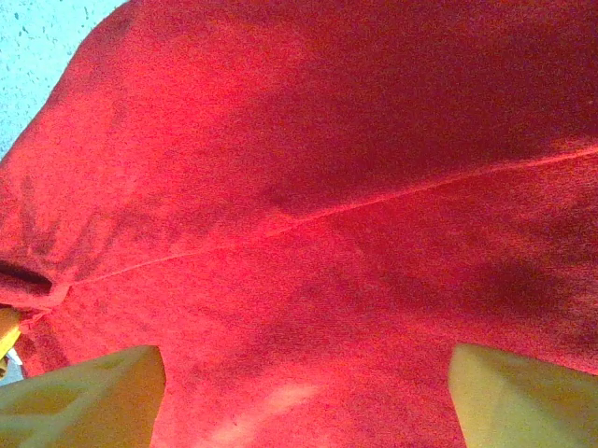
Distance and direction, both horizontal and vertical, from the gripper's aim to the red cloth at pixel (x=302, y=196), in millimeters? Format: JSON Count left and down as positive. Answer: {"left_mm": 1, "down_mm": -26}
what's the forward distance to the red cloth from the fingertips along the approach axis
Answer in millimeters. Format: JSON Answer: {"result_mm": 50}
